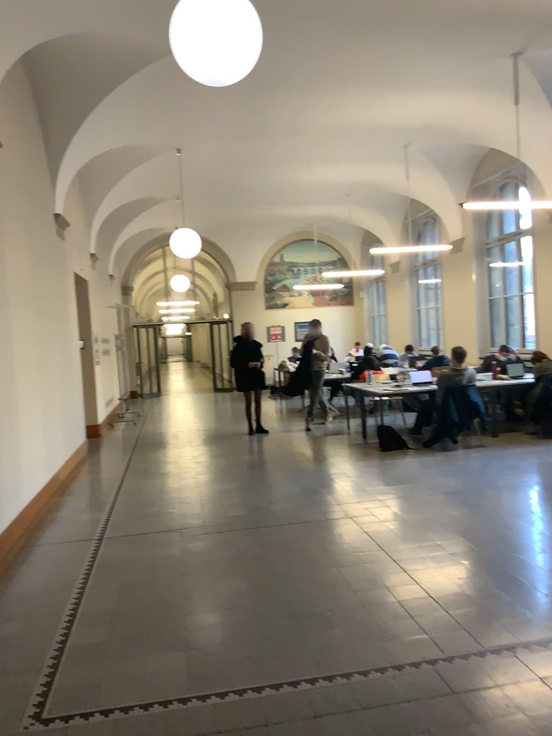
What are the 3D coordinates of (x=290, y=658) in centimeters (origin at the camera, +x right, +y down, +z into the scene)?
(7, 141, 288)

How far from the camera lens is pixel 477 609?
3275 millimetres

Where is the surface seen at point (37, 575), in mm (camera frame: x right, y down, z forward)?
(-1584, 1435, 4082)

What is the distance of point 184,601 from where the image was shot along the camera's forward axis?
3.58 m

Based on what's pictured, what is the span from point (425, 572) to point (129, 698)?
195 cm

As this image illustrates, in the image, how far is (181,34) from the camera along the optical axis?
311cm

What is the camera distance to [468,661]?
2.78 meters

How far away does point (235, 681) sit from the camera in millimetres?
2721

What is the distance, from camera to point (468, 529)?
14.8ft

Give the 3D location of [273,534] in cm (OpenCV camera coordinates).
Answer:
(-1, 133, 465)

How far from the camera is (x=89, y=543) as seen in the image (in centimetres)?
465

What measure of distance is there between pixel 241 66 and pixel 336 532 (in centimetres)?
325

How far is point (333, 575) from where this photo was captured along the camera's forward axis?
3.84 meters

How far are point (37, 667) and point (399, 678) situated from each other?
1.70 meters

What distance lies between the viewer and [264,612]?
3.37 metres
